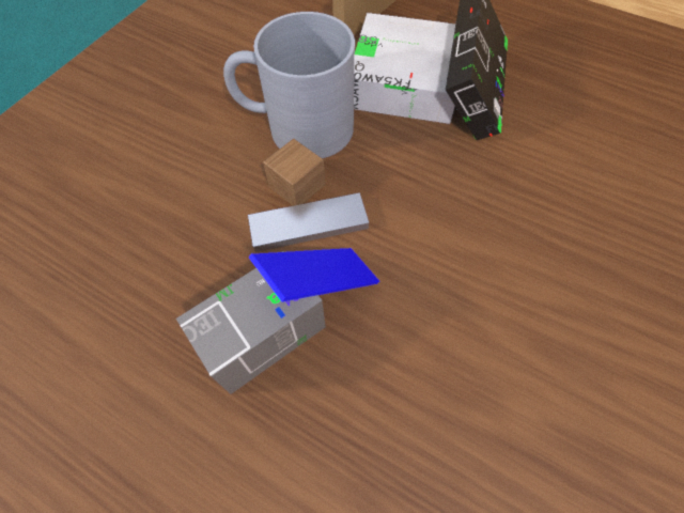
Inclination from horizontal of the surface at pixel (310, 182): 90 deg
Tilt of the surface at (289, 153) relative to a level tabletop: 0 deg
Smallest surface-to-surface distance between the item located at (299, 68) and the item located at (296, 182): 0.8 cm
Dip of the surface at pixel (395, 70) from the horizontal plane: 0 deg
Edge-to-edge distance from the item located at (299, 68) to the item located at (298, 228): 5.7 cm
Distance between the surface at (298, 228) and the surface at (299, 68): 17.1 cm
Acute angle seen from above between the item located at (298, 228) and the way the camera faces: 78 deg
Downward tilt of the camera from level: 62 deg
